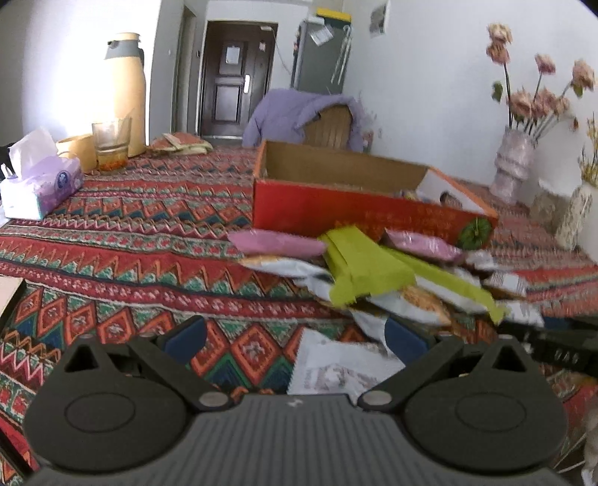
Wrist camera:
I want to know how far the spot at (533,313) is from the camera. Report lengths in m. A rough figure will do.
The depth is 0.19 m.
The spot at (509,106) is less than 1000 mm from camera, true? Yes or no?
Yes.
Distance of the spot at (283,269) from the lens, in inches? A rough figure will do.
8 in from the camera.
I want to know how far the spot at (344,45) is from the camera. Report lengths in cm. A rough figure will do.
Roughly 244 cm from the viewpoint.
